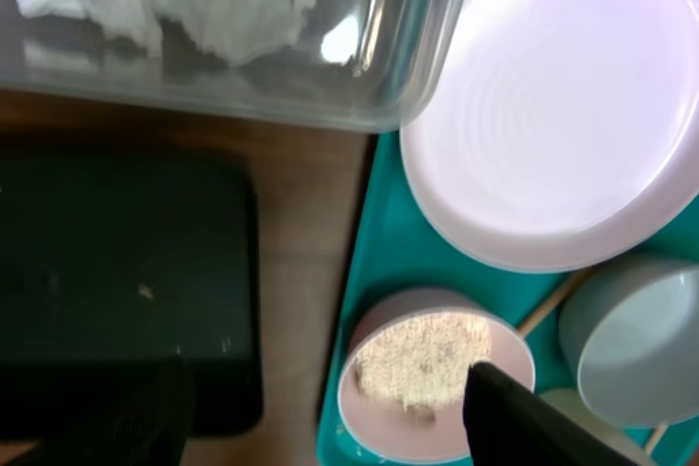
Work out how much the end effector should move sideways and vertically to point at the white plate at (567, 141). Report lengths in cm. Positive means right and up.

13.6, 0.3

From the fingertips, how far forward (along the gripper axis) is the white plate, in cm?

17.8

